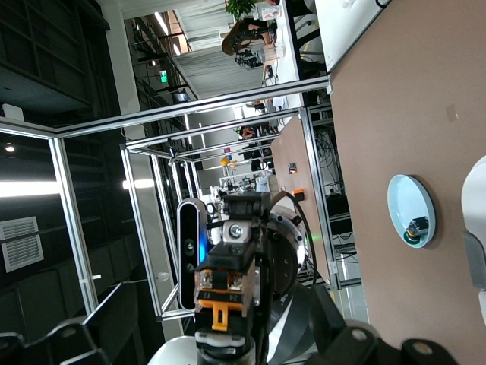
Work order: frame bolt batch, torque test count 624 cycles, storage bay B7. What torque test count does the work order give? The work order gives a torque test count of 624 cycles.
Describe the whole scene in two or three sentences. The view is turned sideways and shows an indoor robotics workspace with a metal frame and a tan tabletop holding a light round dish. Robotic equipment with black, silver and orange parts is in the middle. Desks, a plant and assorted equipment are in the background.
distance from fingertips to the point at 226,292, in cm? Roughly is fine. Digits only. 5
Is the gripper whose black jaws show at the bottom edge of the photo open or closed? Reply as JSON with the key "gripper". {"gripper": "open"}
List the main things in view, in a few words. Tabletop, round dish, metal frame, robotic equipment, plant, lights
